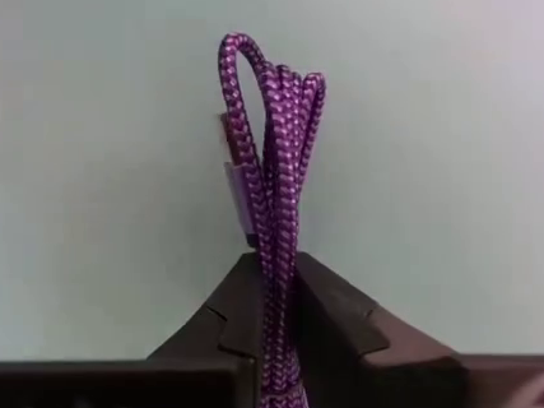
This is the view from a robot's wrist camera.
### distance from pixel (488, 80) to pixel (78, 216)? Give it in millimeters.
Somewhere around 142mm.

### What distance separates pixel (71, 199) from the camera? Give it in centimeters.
The depth is 14.1cm.

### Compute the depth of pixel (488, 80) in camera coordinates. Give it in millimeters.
About 134mm from the camera.

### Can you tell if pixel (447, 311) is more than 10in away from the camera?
No

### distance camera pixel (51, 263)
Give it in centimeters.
Maybe 14.2cm.

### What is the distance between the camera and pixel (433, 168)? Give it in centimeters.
Depth: 13.5cm.

